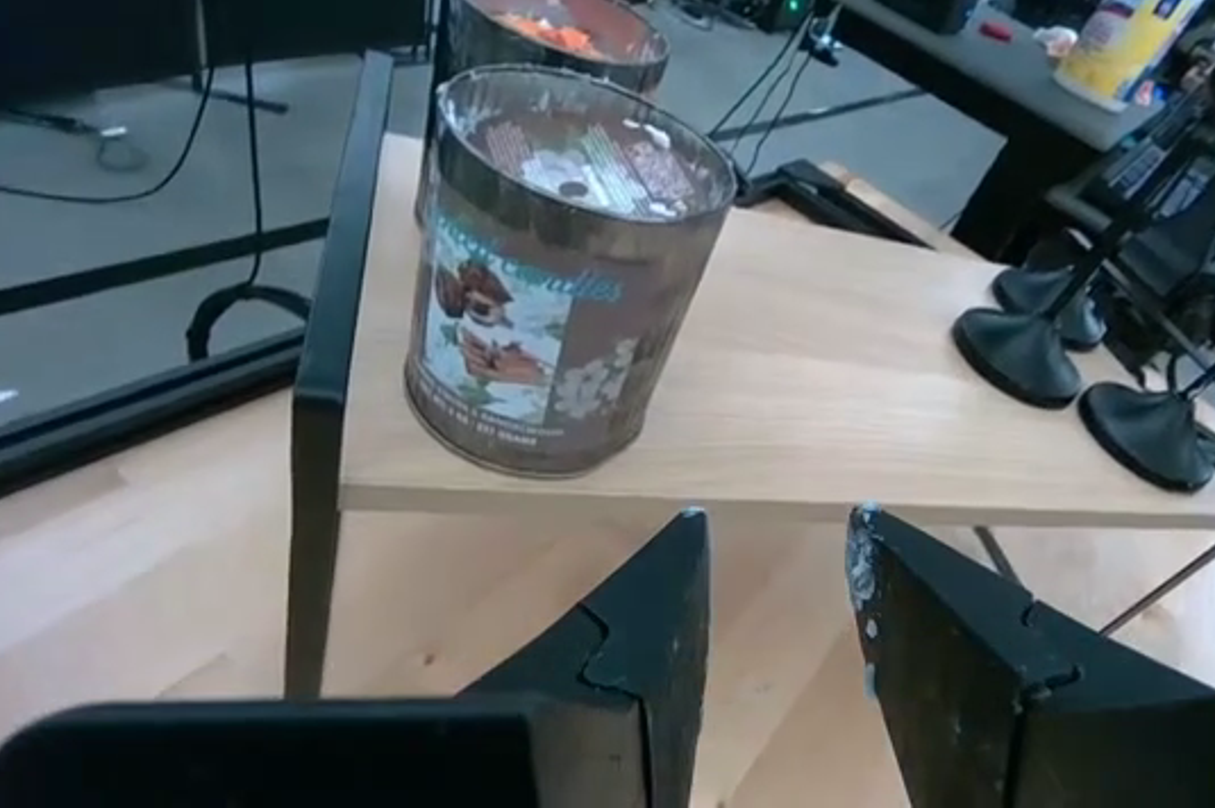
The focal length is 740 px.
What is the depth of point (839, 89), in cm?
390.4
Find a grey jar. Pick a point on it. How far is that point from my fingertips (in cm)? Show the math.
Where the fingertips would meet: pixel (773, 535), depth ≈ 11.0 cm
Grey jar: pixel (564, 264), depth ≈ 16.5 cm
Forward = object depth - fingertip depth = 16.5 - 11.0 = 5.5 cm
Right of the fingertips ≈ -4.2 cm
Down from the fingertips ≈ -5.1 cm
Distance = √(forward² + right² + down²) = √(5.5² + (-4.2)² + (-5.1)²) = 8.6 cm
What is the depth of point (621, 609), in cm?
7.4
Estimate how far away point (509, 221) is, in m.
0.16
